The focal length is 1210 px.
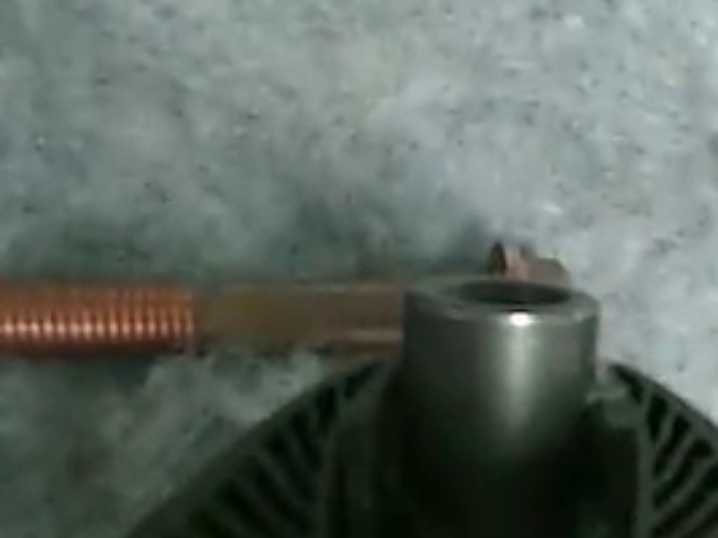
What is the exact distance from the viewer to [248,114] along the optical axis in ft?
0.569

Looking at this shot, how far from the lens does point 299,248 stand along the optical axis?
167mm

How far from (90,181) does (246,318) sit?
0.030 m

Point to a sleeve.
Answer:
[490,498]

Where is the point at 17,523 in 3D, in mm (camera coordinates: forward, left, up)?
(150, 38, -29)

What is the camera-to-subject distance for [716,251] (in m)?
0.174

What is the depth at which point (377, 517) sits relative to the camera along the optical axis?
0.385 ft

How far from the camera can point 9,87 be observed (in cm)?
17.0

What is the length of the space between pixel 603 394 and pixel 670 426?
0.010m

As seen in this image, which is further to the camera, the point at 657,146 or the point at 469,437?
the point at 657,146

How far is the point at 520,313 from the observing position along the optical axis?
11.5cm

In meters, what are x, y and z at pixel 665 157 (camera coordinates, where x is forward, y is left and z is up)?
(0.179, -0.046, 0.017)

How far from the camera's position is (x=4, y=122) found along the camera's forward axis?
168mm

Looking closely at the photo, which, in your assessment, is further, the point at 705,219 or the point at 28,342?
the point at 705,219

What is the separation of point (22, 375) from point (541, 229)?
7.0cm

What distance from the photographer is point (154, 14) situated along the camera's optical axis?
0.177 m

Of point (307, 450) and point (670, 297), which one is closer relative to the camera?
point (307, 450)

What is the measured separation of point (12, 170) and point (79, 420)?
34 millimetres
